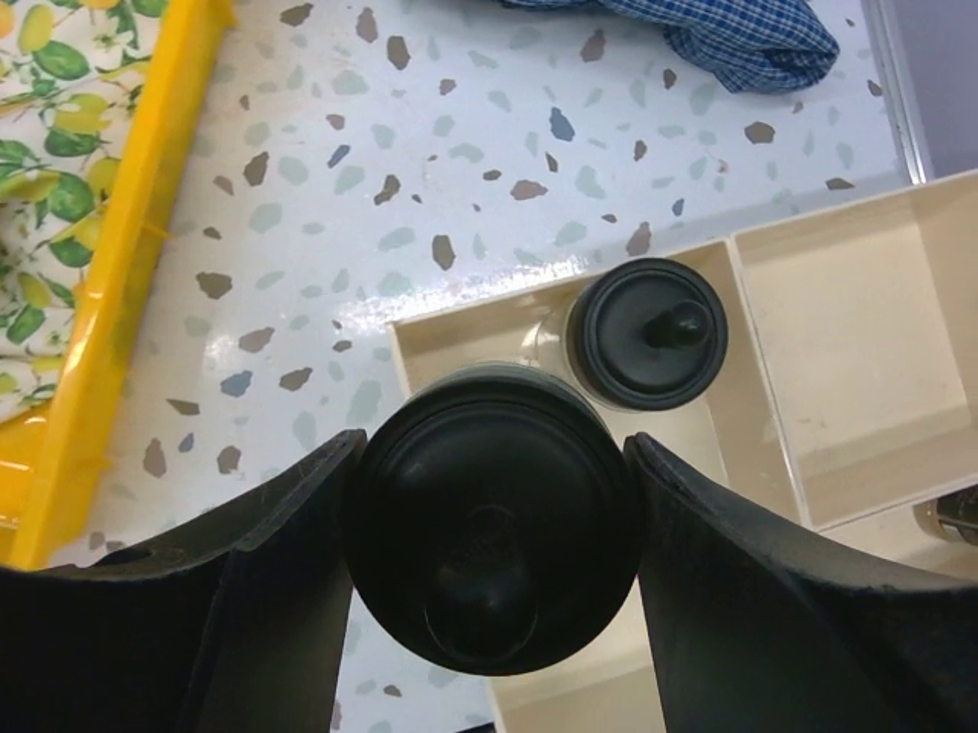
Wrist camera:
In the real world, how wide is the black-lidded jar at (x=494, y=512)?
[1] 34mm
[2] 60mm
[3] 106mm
[2] 60mm
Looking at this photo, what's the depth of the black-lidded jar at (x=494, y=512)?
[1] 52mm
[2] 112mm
[2] 112mm
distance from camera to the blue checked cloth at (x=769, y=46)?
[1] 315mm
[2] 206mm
[1] 315mm
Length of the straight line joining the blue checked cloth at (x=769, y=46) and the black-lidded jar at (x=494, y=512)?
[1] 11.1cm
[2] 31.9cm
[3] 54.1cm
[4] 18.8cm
[2] 31.9cm
